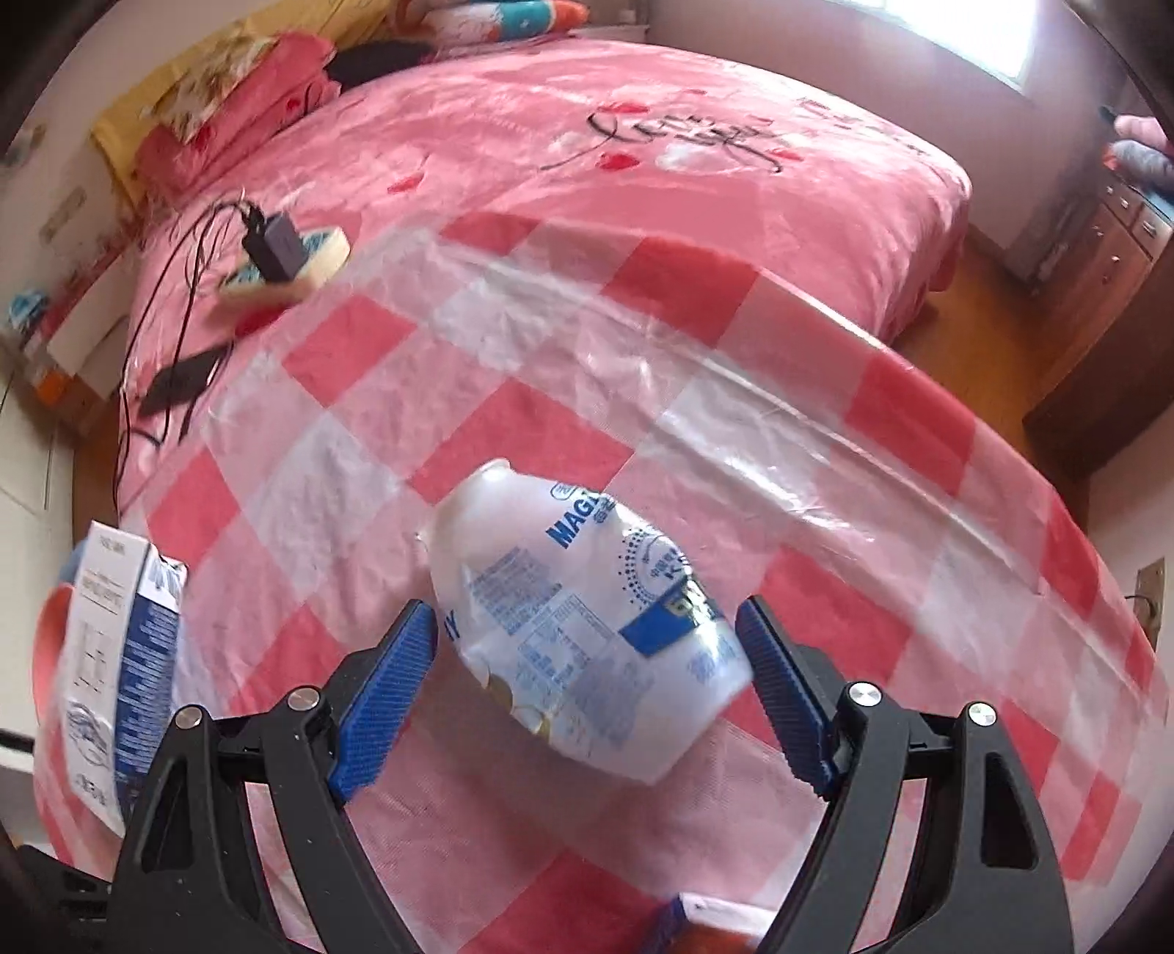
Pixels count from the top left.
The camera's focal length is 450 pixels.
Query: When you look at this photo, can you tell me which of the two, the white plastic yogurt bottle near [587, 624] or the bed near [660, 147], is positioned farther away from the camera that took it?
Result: bed
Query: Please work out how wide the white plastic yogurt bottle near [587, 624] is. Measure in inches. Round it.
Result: 2
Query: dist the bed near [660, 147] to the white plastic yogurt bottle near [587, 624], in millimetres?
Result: 572
